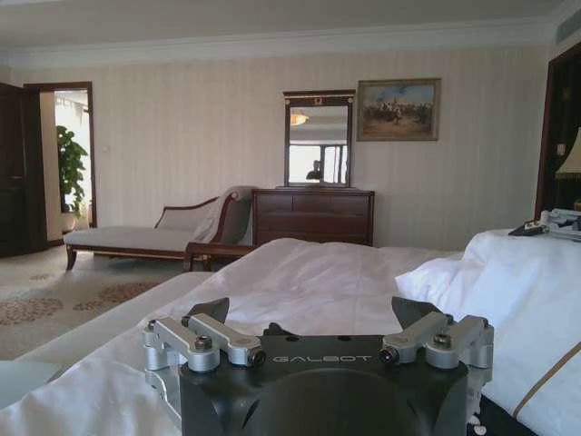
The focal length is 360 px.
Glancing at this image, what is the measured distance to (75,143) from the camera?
4758mm

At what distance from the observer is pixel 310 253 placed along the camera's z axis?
1.495 meters

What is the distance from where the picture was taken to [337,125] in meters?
3.537

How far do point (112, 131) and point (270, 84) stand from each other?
183.7 cm

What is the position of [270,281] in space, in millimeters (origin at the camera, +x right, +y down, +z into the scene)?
(-65, 181, 1117)

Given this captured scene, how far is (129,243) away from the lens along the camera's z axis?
3.291 metres

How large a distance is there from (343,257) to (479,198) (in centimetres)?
256.5

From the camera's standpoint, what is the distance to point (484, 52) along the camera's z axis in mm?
3279

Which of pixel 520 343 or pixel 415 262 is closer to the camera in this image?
pixel 520 343

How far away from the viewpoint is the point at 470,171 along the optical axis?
3396mm

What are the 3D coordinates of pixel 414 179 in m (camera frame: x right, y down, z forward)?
(1.192, -0.423, 3.491)

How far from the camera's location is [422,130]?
3432 mm

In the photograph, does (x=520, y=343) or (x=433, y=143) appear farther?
(x=433, y=143)

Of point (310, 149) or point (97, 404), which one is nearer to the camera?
point (97, 404)

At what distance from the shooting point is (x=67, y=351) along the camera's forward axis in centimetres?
98.8

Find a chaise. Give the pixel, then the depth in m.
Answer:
(155, 232), 3.591 m

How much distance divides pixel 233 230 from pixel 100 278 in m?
1.244

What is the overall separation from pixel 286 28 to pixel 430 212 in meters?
2.244
